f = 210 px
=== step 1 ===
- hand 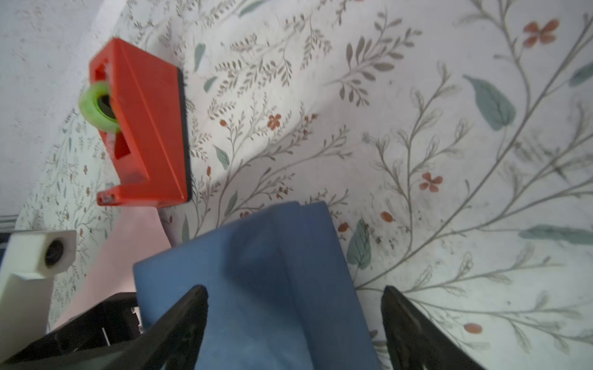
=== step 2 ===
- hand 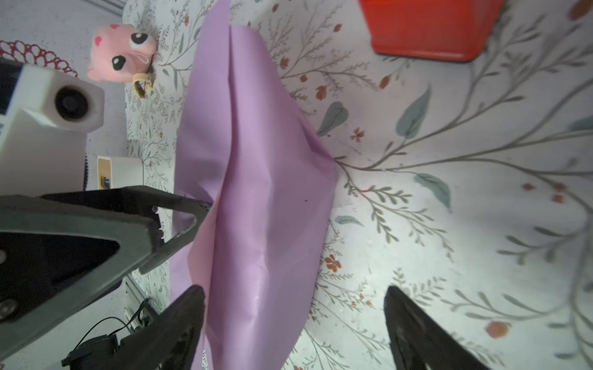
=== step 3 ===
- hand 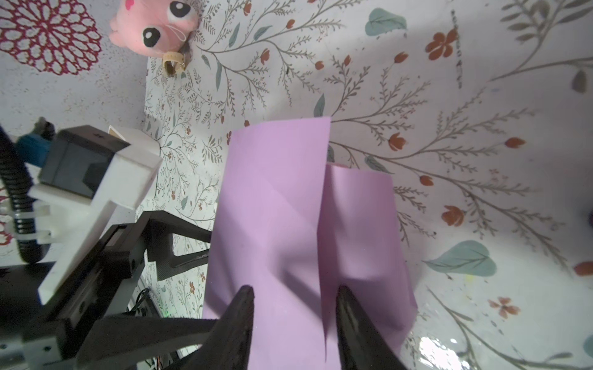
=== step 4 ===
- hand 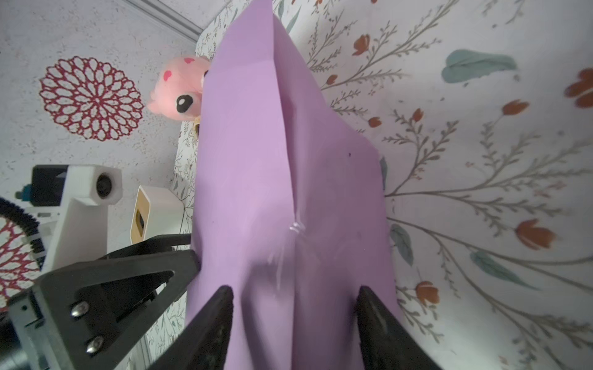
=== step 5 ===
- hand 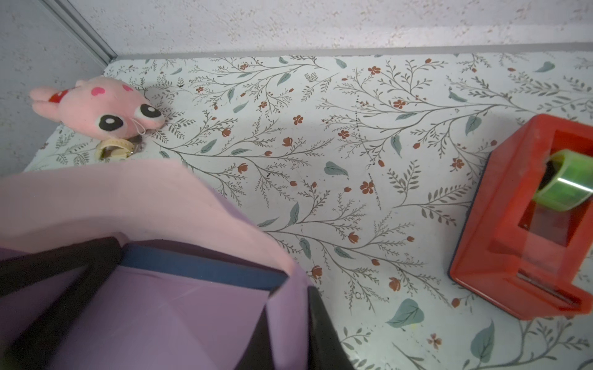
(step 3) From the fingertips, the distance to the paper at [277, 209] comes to 3.9 cm.
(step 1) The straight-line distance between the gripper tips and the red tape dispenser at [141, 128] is 20.6 cm.
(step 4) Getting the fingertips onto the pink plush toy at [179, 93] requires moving 16.9 cm to the left, 5.7 cm up and 27.1 cm forward.
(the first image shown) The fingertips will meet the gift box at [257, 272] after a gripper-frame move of 1.6 cm to the left, 1.1 cm up and 0.4 cm forward.
